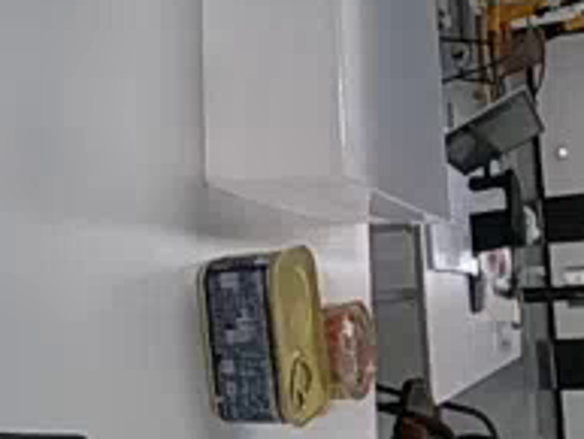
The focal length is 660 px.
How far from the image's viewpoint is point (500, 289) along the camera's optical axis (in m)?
1.861

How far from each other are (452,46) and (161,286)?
4785mm

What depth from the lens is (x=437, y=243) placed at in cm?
129.6

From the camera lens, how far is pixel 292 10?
0.368 m

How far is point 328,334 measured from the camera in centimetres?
43.5

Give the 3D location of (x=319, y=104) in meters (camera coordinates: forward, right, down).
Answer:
(0.354, 0.016, -0.062)

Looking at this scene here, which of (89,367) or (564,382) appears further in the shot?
(564,382)

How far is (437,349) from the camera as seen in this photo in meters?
1.248

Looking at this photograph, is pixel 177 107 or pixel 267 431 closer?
pixel 177 107

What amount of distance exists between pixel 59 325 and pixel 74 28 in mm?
131

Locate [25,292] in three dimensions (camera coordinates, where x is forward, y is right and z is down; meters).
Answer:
(0.278, -0.102, 0.028)

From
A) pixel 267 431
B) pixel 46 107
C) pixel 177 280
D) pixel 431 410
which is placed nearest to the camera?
pixel 46 107

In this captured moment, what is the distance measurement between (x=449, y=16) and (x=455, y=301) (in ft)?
11.957

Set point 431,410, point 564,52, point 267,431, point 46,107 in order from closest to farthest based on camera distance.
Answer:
1. point 46,107
2. point 267,431
3. point 431,410
4. point 564,52

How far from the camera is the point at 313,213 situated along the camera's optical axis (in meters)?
0.498

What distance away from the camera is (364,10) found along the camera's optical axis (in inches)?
24.75

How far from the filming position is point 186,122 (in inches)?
15.09

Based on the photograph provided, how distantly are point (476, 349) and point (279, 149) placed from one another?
1315 millimetres

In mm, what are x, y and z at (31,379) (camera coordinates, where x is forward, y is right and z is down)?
(277, -99, 62)

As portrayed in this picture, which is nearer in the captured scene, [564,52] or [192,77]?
[192,77]

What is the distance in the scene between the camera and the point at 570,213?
248.34 inches

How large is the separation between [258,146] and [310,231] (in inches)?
6.24

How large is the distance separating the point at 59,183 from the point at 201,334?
125 millimetres
